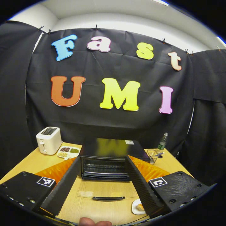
Which one's further back, the electric oven seen at (106, 158) or the white toaster seen at (48, 141)?

the white toaster

Does the divided snack dish seen at (68, 152) lie farther from the camera than the spot at (138, 44)? (Y/N)

N

Looking at this photo, what's the depth of the spot at (69, 65) in centimetres?

73.1 centimeters

what is distance of the spot at (123, 114) to the camera
Give it in centimetres.

82.2 centimeters

I'd like to know which is nearer the camera: the spot at (174, 71) or the spot at (48, 54).

the spot at (48, 54)

How far are the electric oven seen at (106, 158) and the white toaster seen at (48, 141) from each other in centimetres?

38.2 centimeters

